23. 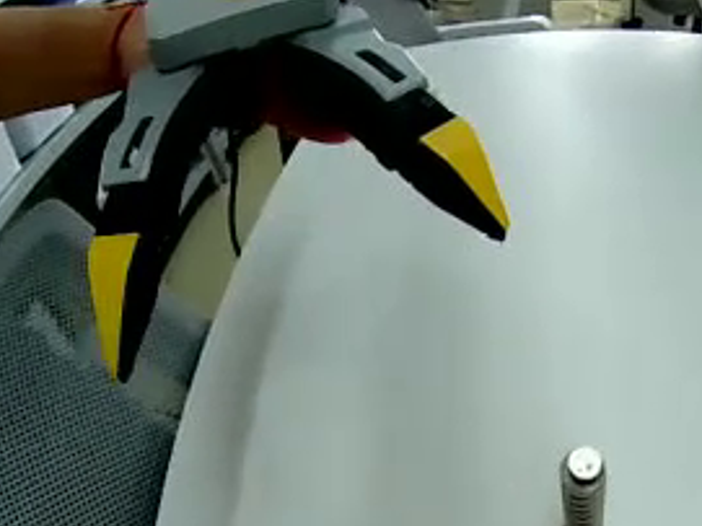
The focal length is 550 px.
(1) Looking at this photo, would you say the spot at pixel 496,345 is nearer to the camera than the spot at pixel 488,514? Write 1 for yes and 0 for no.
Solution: 0
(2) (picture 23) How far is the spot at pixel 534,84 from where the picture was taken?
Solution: Approximately 20.3 in
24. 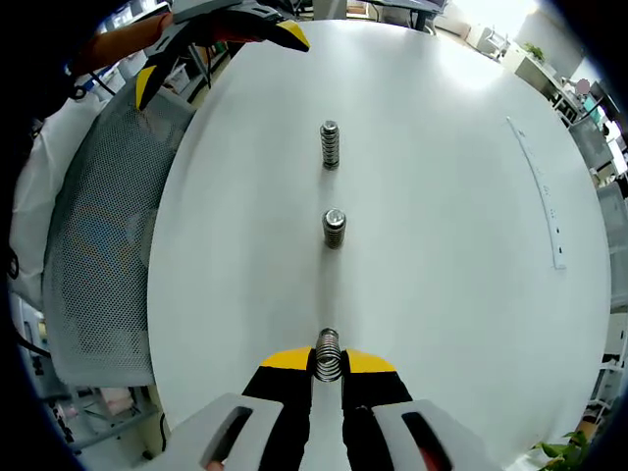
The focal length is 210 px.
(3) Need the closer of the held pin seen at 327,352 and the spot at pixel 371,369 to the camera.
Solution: The spot at pixel 371,369
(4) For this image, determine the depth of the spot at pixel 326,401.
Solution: Approximately 6.2 in
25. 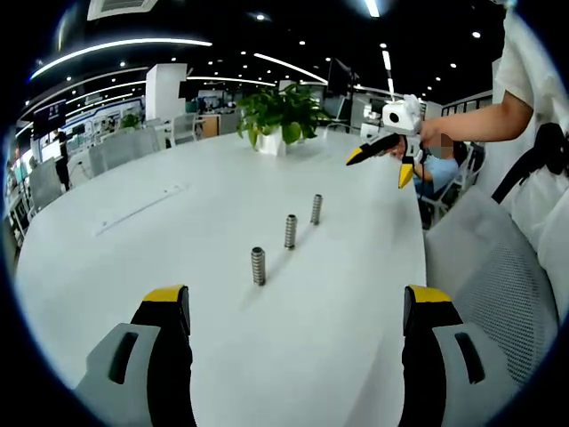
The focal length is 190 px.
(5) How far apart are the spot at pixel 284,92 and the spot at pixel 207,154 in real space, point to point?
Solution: Approximately 16.3 in
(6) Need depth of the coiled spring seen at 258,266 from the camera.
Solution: Approximately 8.1 in
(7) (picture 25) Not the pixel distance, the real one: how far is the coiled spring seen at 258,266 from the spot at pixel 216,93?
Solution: Approximately 268.0 in
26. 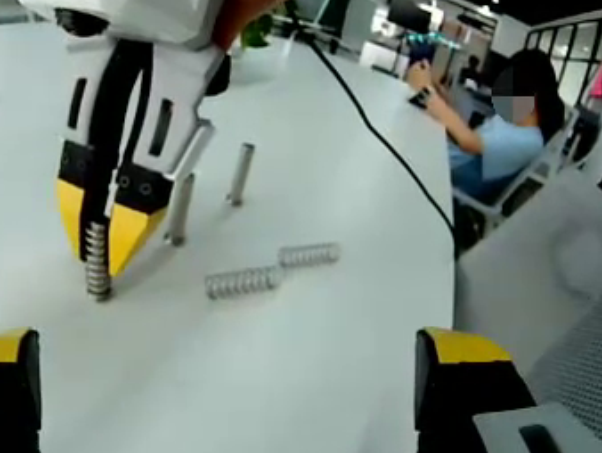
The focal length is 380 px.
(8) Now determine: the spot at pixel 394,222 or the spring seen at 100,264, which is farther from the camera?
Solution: The spot at pixel 394,222
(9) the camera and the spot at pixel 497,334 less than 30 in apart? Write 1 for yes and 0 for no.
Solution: 1
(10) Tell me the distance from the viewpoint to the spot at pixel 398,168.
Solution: Approximately 23.1 in
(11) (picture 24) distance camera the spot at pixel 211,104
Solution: Approximately 9.5 in
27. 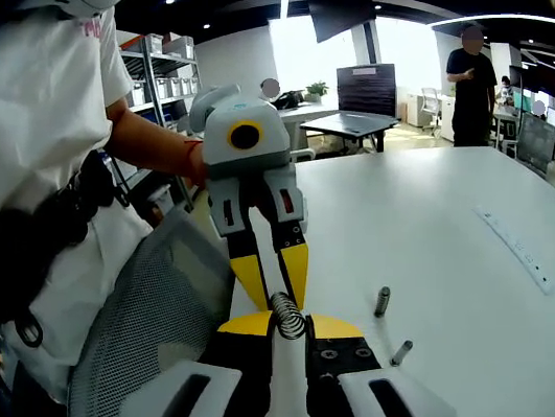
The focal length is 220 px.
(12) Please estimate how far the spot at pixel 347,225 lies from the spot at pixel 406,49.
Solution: Approximately 184.0 in
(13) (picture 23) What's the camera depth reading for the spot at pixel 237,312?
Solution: Approximately 14.7 in
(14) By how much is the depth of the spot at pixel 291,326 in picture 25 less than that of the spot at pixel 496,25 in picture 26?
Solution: 182.2 in
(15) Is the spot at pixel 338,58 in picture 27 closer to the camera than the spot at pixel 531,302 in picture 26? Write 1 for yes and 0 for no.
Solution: 0
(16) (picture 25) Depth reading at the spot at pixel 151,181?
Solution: Approximately 18.6 in
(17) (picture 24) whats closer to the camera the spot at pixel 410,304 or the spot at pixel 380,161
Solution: The spot at pixel 410,304
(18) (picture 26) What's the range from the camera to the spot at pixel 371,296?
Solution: Approximately 11.8 in
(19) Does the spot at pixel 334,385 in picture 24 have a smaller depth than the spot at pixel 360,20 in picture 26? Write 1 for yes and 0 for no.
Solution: 1
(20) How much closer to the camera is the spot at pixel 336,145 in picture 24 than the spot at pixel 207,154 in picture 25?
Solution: 22.4 in
